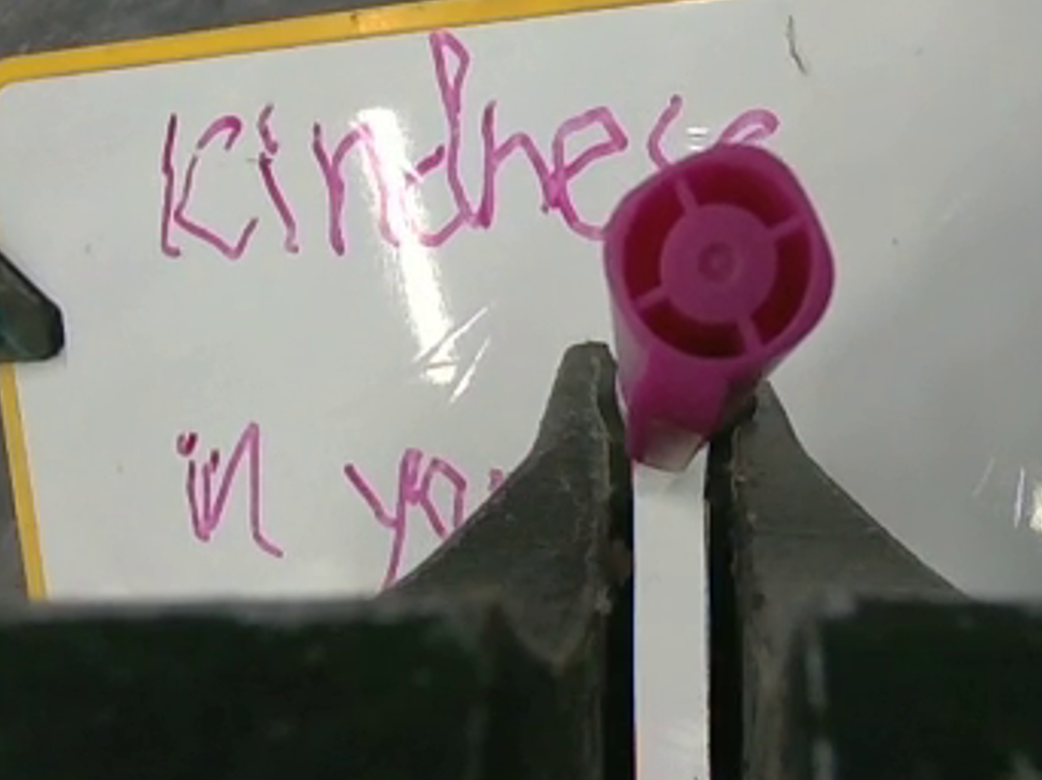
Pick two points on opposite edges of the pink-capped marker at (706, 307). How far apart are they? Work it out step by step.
Actual span ≈ 1.4 cm
Edges: (613, 319), (831, 292)
Span in the image = √((831 − 613)² + (319 − 292)²) = 220 px
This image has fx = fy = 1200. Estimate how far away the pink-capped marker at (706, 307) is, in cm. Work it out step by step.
Depth = focal length × actual span ÷ span in the image = 1200 × 1.4 ÷ 220 = 7.6 cm
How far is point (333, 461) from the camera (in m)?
0.257
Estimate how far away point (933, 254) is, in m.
0.196
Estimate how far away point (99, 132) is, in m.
0.274
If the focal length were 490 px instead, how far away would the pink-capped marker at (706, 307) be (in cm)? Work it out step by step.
Depth = focal length × actual span ÷ span in the image = 490 × 1.4 ÷ 220 = 3.1 cm
